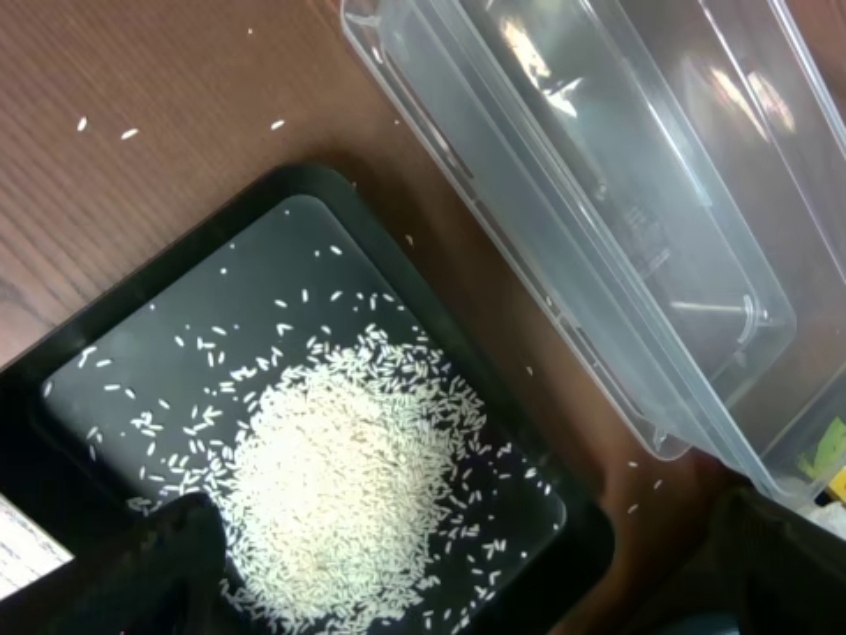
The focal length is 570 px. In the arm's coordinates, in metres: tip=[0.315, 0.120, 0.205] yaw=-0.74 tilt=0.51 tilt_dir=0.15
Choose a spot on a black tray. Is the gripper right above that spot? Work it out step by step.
Black tray: pixel (256, 256)
Going straight down, the gripper lands at: (323, 355)
Error right in the picture: about -0.032 m
Error up in the picture: about 0.050 m
Picture right, in the arm's axes = (cos(yaw), sin(yaw)) = (cos(-0.74), sin(-0.74)) = (0.738, -0.674)
Picture up, in the arm's axes = (-sin(yaw), cos(yaw)) = (0.674, 0.738)
Move = error right * picture right + error up * picture up = -0.032 * (0.738, -0.674) + 0.050 * (0.674, 0.738) = (0.010, 0.058) m
Goal = tip + move = (0.315, 0.120) + (0.010, 0.058) = (0.325, 0.178) m
Distance to move = sqrt(0.010^2 + 0.058^2) = 0.059 m
Lined up (within 0.02 m)? 0.059 >= 0.02, so no
